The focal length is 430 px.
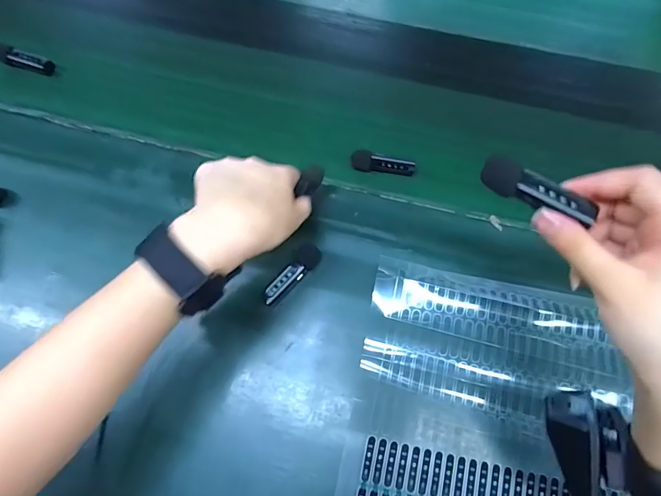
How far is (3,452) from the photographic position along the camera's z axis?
0.755 ft

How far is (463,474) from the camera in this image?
0.323 meters

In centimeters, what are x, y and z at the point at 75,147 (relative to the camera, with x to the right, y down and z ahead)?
(-25.3, -10.0, 45.0)

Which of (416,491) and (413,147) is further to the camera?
(413,147)

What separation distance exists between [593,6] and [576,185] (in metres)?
0.805

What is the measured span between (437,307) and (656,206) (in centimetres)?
19.2

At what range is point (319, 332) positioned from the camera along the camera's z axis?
369 millimetres

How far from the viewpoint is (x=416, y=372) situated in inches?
13.81

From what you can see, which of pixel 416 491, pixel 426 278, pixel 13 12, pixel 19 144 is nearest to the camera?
pixel 416 491

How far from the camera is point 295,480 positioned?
0.333 metres

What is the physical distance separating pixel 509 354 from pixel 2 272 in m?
0.465

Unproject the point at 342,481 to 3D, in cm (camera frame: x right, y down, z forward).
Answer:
(1.0, 18.1, 33.0)

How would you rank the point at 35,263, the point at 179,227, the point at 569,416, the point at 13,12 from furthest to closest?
the point at 13,12 → the point at 35,263 → the point at 179,227 → the point at 569,416

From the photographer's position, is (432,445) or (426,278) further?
(426,278)

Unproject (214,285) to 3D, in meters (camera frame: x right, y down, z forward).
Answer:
(-0.072, 0.024, 0.276)

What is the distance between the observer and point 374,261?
378 mm

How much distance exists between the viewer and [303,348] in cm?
36.8

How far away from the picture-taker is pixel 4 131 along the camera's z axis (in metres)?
0.461

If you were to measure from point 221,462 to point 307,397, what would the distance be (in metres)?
0.081

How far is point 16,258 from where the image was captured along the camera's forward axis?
424 mm

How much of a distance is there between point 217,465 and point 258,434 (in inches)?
1.50

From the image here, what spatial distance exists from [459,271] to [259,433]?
21.6 cm
